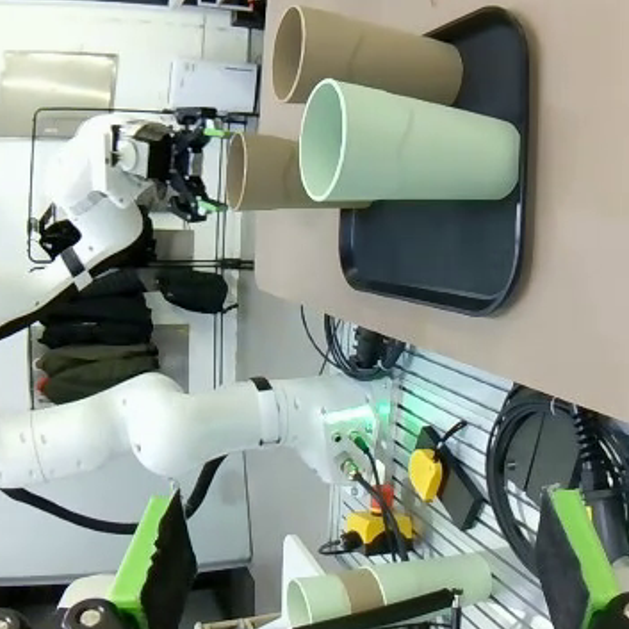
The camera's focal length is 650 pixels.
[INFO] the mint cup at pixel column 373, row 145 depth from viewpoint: 42 centimetres
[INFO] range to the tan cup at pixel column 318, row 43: 48 centimetres
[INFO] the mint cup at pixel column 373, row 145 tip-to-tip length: 17 centimetres
